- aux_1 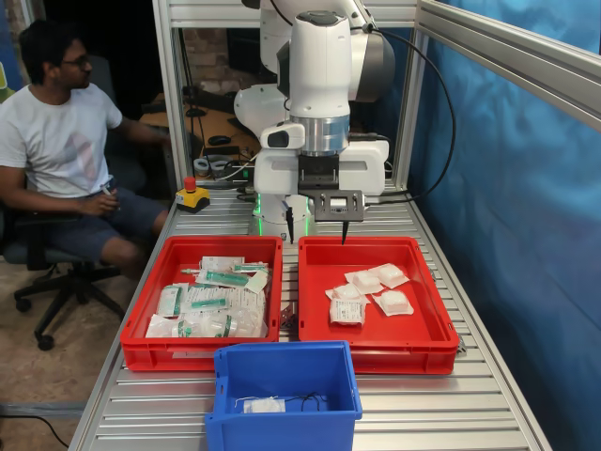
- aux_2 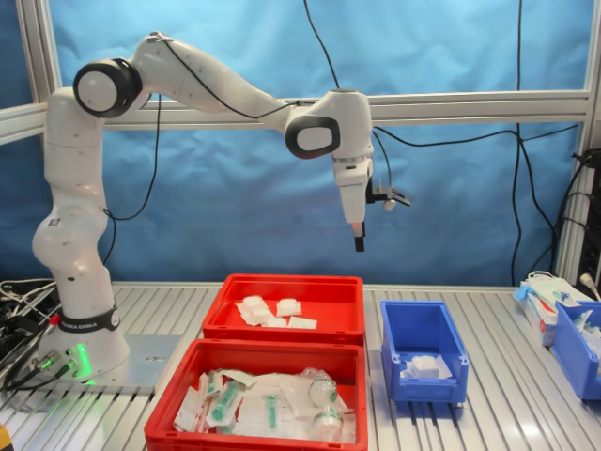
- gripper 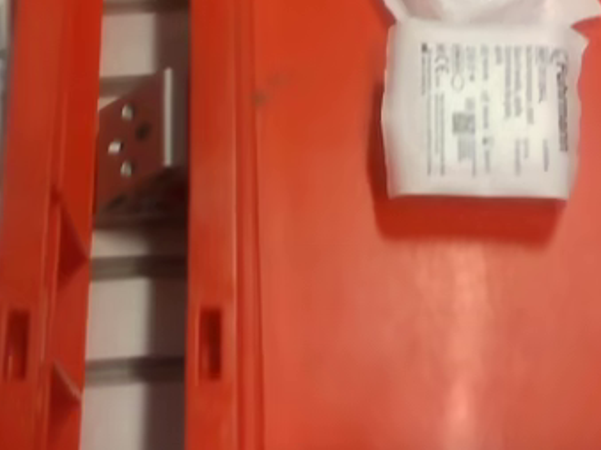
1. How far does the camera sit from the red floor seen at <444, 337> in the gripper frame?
Approximately 15.7 inches.
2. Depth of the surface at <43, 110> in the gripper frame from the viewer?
Approximately 13.8 inches.
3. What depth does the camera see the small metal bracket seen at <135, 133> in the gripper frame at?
Approximately 15.7 inches.
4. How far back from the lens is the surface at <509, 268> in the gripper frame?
Approximately 16.1 inches.
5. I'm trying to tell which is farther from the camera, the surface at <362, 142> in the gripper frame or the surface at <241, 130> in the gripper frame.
The surface at <362, 142> in the gripper frame.
